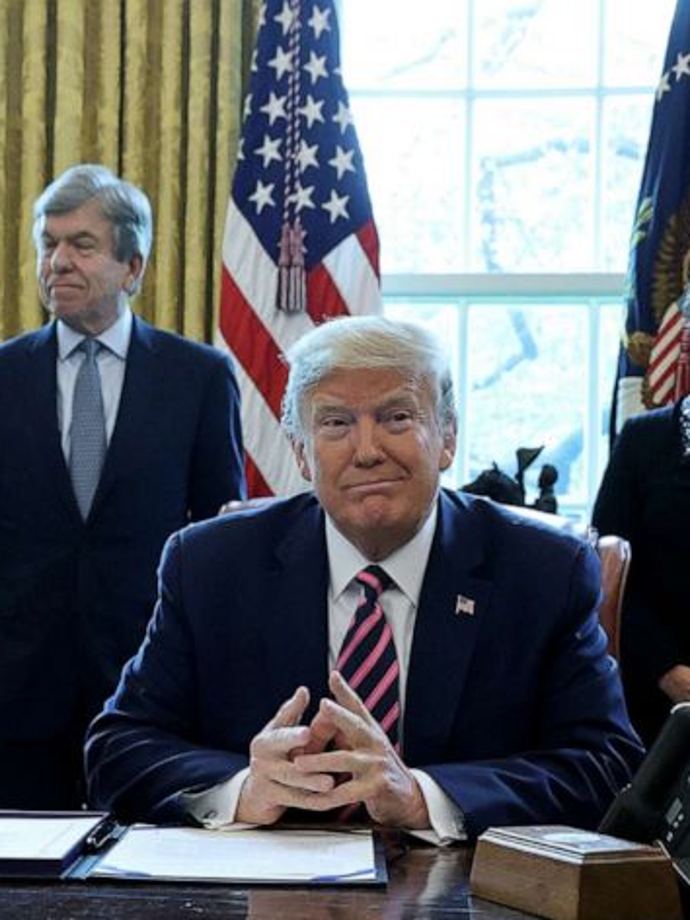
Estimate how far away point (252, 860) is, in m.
1.795
